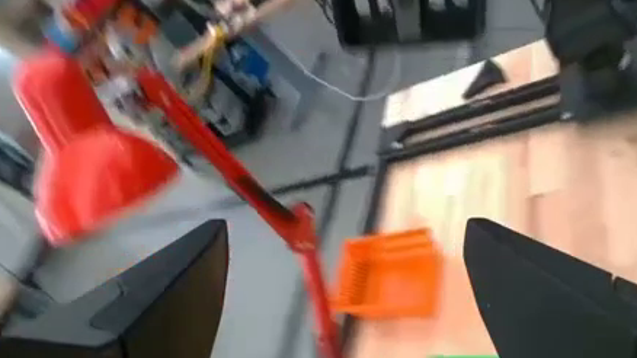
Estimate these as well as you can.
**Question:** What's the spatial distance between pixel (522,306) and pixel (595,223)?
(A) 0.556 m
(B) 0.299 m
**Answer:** A

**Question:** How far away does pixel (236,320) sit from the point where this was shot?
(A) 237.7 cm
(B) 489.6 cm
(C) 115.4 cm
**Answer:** A

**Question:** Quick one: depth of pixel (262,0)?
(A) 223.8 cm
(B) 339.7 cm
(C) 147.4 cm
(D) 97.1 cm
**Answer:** A

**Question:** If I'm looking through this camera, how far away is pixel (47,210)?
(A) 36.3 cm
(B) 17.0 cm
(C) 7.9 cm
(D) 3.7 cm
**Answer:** A

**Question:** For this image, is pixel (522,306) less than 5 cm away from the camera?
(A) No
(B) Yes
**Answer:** A

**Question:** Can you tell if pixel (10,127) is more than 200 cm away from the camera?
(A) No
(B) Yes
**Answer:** B

